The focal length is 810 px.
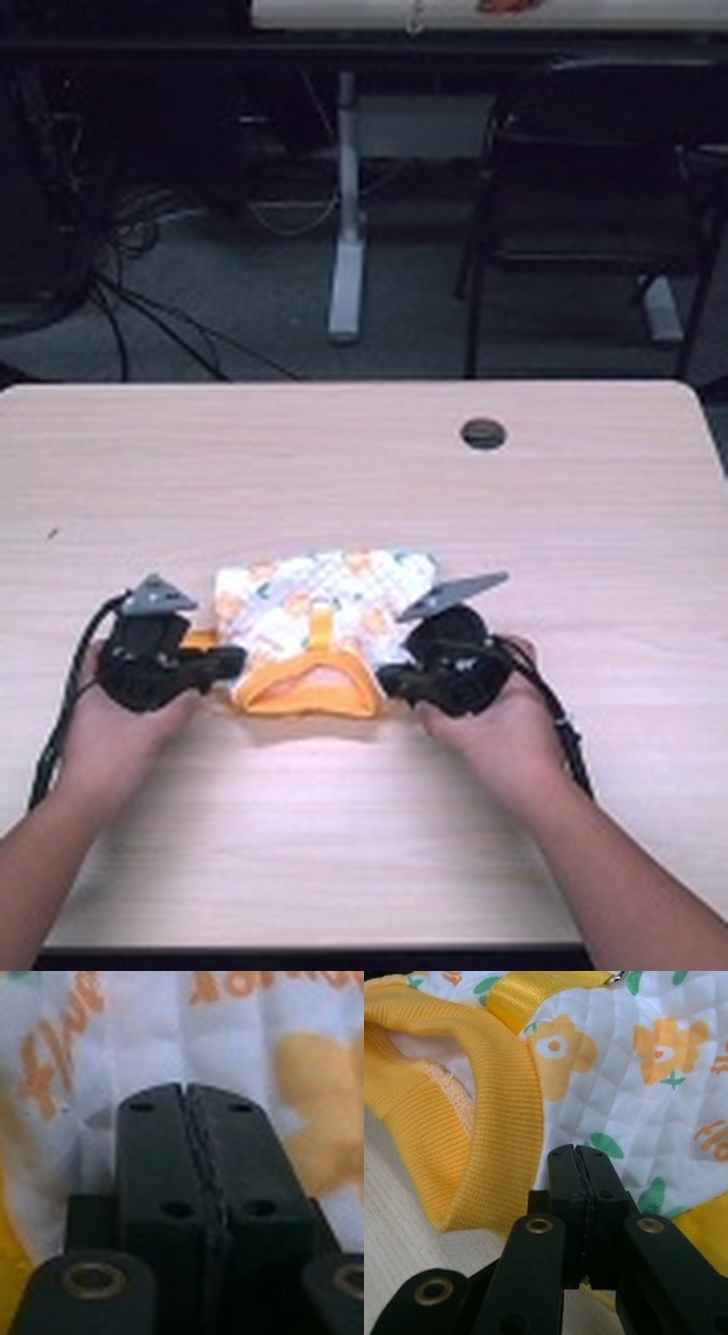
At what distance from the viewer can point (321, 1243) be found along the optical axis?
3.05 inches

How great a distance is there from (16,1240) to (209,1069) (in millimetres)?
30

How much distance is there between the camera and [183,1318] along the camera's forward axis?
0.249 feet

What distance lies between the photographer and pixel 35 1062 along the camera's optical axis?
83mm

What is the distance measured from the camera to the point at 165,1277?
0.075 metres

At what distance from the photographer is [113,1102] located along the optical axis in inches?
3.74

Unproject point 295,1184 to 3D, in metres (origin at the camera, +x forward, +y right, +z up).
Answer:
(0.079, 0.011, -0.003)

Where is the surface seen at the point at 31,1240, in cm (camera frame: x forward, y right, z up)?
(8.9, -1.7, -1.0)

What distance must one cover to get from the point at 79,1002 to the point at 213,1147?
0.025m

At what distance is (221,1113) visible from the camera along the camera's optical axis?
0.090 metres

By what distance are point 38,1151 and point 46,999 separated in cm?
1.6

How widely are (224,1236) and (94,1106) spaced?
0.027 meters

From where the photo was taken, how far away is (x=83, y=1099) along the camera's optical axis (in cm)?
9.3

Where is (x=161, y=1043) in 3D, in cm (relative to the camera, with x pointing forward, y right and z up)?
(9.7, -0.3, 1.3)

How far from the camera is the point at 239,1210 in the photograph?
0.248ft

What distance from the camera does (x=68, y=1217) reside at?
8.1 cm

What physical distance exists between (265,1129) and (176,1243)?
0.019m

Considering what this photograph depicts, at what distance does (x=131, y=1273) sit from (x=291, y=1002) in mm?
43
